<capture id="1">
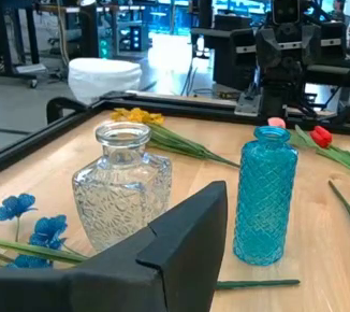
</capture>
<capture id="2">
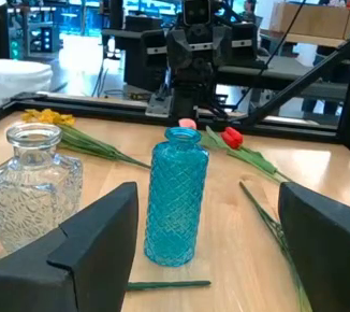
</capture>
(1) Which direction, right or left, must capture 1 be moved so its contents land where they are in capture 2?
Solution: left
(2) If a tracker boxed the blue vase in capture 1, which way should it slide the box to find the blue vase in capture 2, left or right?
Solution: left
